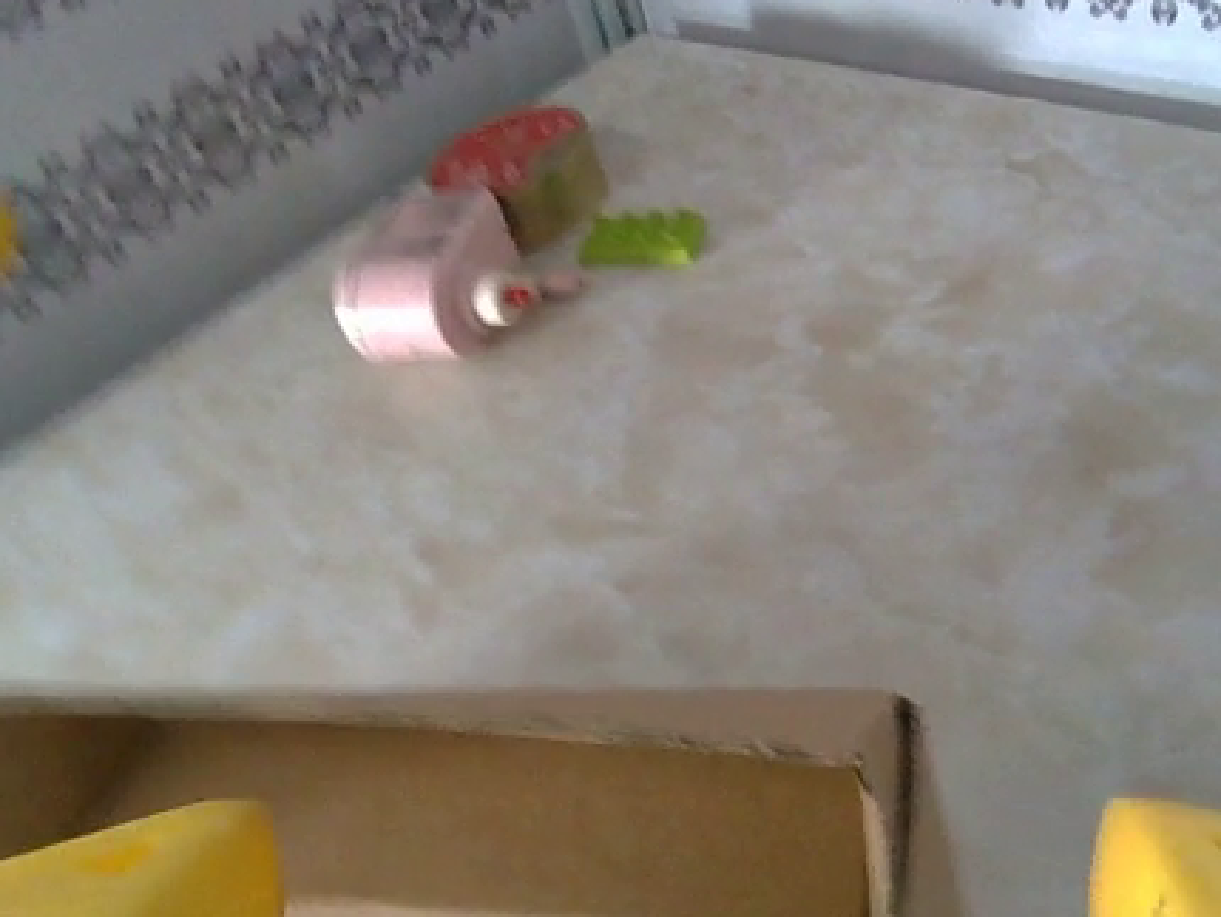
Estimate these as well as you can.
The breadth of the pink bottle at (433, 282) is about 9.4 centimeters.
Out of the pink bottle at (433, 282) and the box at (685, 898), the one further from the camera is the pink bottle.
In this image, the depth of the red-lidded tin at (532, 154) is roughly 61.9 centimeters.
